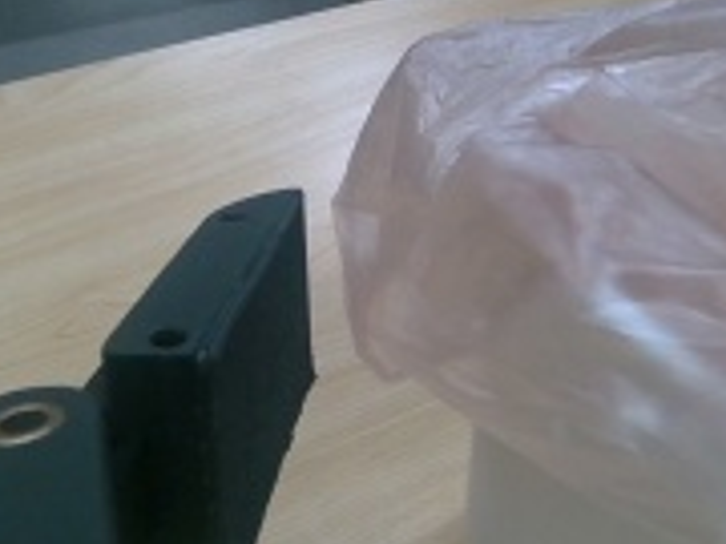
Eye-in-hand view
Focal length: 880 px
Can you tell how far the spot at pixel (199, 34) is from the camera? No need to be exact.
1.72 metres from the camera.
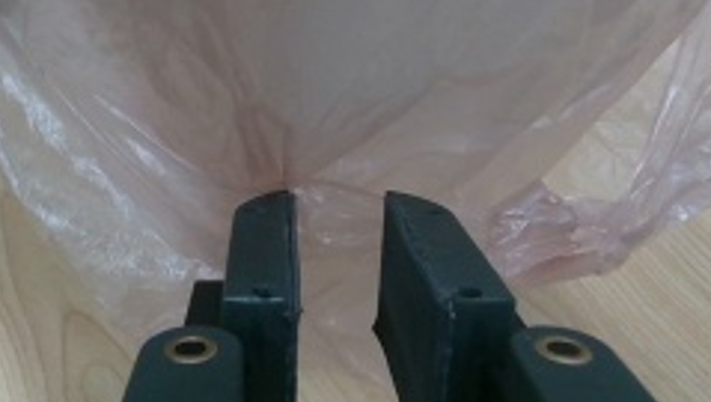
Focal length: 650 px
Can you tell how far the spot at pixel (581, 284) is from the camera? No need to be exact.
0.22 metres from the camera.
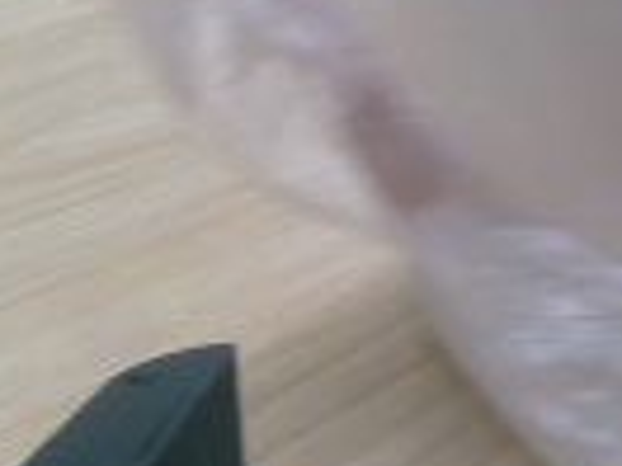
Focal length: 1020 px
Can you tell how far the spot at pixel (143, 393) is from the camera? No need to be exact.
0.09 metres from the camera.
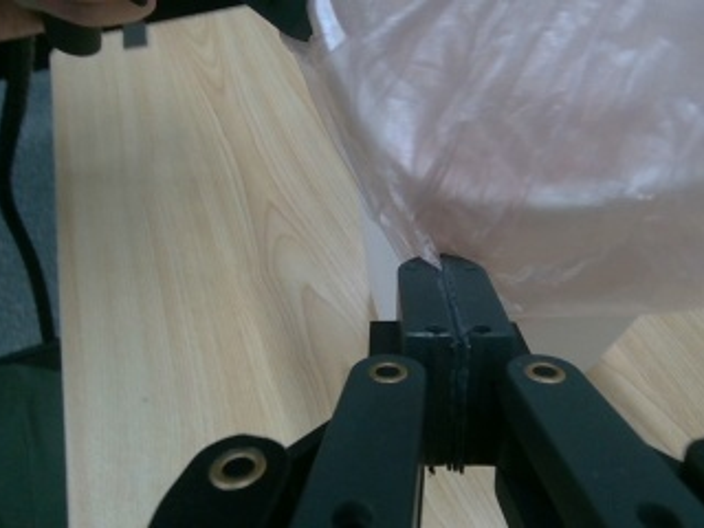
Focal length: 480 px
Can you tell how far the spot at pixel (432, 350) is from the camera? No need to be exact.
0.08 metres from the camera.
